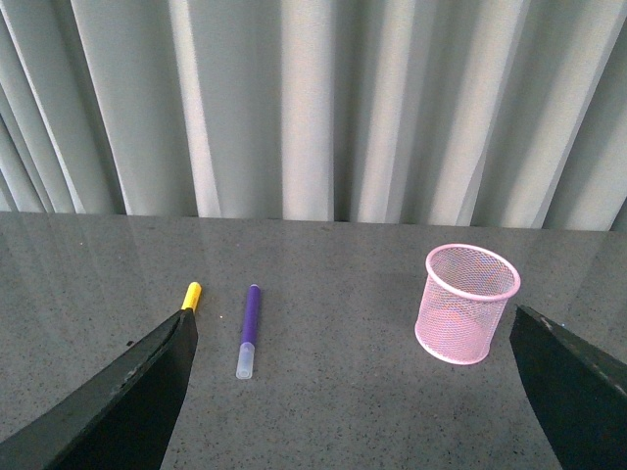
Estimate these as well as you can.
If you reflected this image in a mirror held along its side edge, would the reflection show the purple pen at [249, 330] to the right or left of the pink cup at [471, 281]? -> right
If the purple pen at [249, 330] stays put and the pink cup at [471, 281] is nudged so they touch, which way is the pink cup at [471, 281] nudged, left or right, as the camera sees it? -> left
